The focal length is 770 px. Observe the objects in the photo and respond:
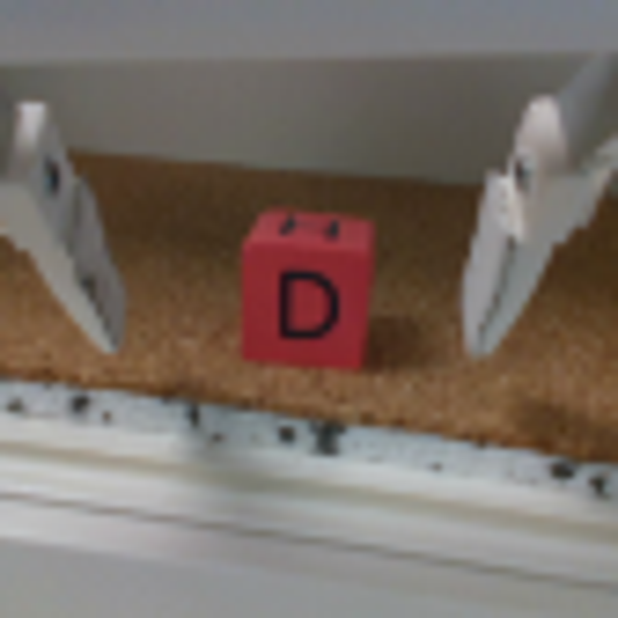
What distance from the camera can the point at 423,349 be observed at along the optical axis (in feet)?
0.749

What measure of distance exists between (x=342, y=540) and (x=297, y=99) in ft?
1.190

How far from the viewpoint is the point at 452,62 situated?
461mm

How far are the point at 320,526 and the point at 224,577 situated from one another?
24 mm

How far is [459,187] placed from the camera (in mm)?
442

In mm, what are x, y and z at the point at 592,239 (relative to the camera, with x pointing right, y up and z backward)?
(124, 32, -351)

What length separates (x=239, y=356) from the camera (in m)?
0.217

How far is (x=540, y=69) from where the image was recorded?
0.455 m

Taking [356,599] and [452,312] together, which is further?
[452,312]

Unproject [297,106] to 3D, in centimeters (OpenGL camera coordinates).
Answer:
(-1.2, 12.7, -48.2)

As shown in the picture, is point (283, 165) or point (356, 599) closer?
point (356, 599)

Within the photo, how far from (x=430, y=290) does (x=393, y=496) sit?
11.1 centimetres

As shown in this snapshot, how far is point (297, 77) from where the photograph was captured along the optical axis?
47.6 centimetres

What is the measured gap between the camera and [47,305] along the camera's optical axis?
24.7 centimetres

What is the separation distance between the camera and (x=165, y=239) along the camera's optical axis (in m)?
0.323

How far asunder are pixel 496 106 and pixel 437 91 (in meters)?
0.036

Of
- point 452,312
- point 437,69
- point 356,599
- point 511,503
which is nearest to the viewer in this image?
point 356,599

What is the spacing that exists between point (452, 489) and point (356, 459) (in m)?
0.025

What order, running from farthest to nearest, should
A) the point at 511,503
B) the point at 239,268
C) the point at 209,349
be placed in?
the point at 239,268, the point at 209,349, the point at 511,503

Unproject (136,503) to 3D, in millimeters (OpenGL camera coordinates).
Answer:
(-41, -44, -175)

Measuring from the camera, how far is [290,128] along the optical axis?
1.599 ft

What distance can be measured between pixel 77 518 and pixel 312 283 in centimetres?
8.1

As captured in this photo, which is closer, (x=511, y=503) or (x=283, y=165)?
(x=511, y=503)
